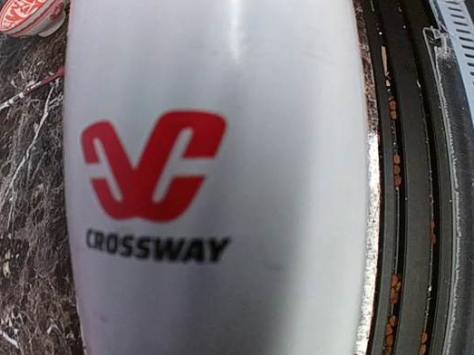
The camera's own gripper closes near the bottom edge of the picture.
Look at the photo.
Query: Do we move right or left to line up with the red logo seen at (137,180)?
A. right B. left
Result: B
